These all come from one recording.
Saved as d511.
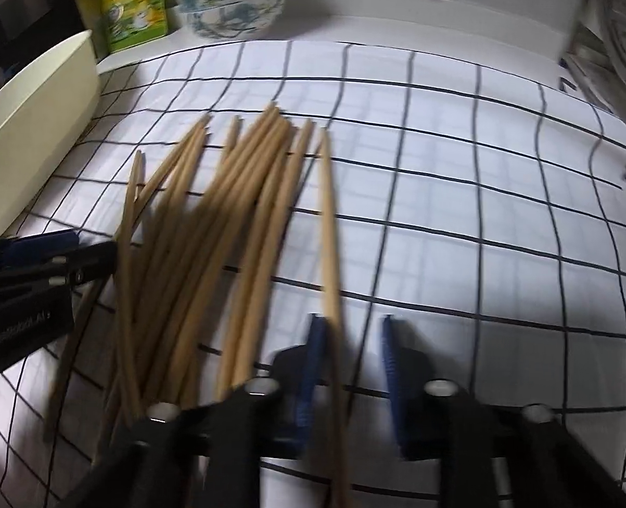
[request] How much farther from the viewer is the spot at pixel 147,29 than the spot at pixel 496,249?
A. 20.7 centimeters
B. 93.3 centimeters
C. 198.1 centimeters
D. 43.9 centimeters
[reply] A. 20.7 centimeters
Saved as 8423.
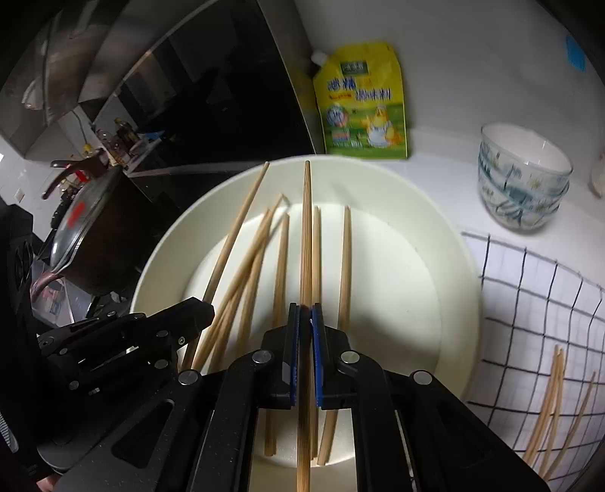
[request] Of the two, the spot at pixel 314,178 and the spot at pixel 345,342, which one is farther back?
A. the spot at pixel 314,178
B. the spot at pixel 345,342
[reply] A. the spot at pixel 314,178
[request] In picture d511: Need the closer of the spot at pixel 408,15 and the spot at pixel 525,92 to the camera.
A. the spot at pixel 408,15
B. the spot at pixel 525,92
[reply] B. the spot at pixel 525,92
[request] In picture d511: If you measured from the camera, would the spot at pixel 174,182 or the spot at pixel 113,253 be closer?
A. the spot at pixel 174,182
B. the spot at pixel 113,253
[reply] B. the spot at pixel 113,253
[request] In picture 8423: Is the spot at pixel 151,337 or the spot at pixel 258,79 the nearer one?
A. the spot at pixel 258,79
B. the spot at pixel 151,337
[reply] B. the spot at pixel 151,337
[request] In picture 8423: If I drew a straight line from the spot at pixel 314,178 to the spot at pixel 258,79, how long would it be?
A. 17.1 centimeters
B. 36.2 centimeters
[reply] A. 17.1 centimeters
